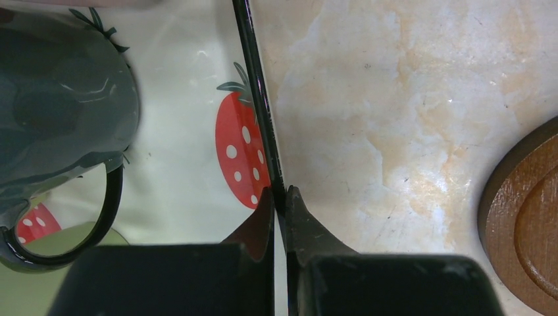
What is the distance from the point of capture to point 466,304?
0.030m

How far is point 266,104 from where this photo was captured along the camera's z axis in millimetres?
139

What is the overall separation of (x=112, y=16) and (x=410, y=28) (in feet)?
0.488

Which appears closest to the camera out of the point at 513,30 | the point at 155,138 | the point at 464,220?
the point at 513,30

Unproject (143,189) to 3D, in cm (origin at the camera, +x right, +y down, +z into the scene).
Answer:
(-9.4, 2.1, 19.0)

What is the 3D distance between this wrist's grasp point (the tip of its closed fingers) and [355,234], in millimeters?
46

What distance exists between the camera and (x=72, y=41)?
13.1 centimetres

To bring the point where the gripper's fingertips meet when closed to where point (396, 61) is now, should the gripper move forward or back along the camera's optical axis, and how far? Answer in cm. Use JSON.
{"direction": "back", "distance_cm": 2.9}

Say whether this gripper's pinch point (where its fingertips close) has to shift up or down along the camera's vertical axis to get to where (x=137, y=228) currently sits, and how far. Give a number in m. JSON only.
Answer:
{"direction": "down", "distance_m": 0.032}

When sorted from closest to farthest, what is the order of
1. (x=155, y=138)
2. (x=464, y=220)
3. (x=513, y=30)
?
(x=513, y=30) < (x=464, y=220) < (x=155, y=138)

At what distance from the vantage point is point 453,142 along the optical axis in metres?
0.125

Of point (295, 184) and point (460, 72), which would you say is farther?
point (295, 184)

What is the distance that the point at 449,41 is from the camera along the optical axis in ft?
0.368

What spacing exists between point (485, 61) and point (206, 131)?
0.438 ft

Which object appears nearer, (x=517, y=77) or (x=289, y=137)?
(x=517, y=77)

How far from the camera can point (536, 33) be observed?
104 millimetres

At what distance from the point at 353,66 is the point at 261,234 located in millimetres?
85

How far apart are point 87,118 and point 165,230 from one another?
9.4 cm

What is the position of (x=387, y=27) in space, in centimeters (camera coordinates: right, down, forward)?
(4.3, -5.4, 11.7)

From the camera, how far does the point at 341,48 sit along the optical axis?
0.410ft

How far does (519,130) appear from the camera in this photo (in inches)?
4.57

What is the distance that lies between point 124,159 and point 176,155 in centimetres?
4.2

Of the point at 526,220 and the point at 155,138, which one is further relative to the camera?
the point at 155,138

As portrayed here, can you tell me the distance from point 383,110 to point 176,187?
0.131 m

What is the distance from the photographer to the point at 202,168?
0.168m

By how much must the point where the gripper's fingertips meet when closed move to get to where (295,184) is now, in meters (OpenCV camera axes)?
(0.006, -0.005, 0.008)

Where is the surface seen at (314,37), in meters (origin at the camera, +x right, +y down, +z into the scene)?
(0.014, -0.054, 0.127)
